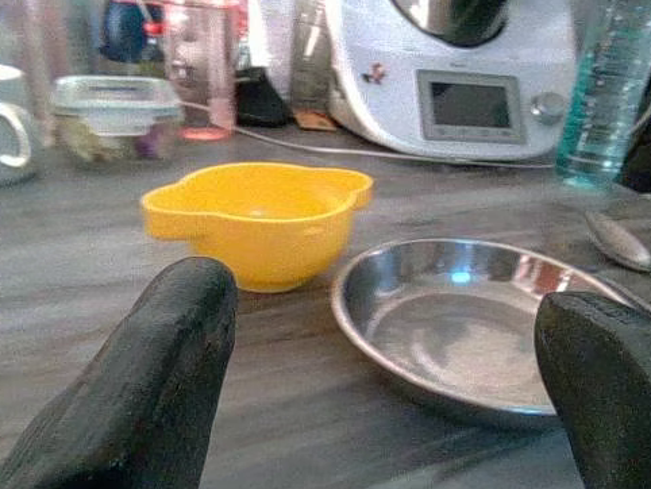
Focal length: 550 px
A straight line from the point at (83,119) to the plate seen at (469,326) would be 0.376 m long.
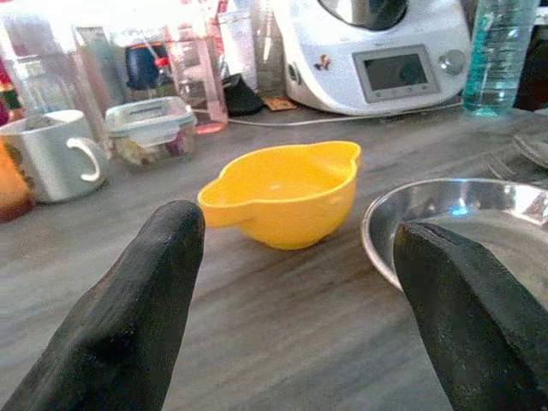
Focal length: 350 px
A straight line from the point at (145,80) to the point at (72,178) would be 0.294 m long.
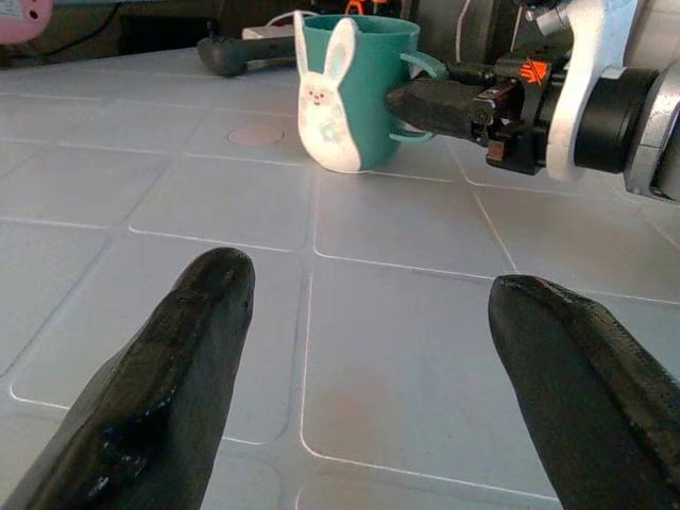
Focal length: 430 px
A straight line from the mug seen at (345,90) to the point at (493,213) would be 0.120 m long.
